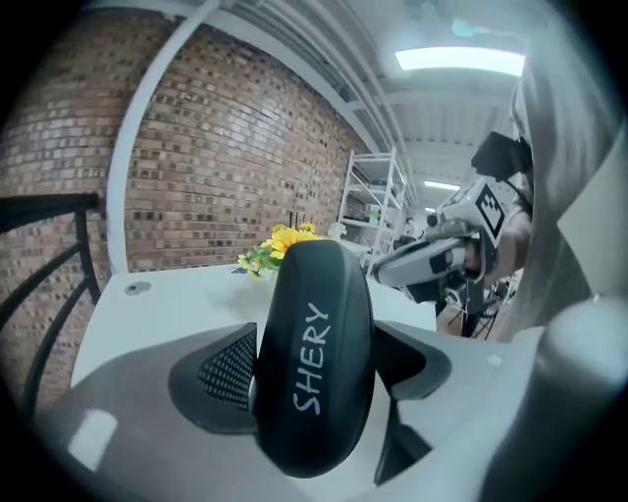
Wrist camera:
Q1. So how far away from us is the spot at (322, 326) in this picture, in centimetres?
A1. 7.2

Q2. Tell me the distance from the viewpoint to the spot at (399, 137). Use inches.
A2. 73.1

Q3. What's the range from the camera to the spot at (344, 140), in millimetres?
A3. 1688

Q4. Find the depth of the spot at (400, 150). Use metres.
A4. 2.315

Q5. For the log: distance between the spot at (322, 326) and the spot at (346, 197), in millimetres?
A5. 2196

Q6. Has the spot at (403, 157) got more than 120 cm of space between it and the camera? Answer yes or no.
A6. yes

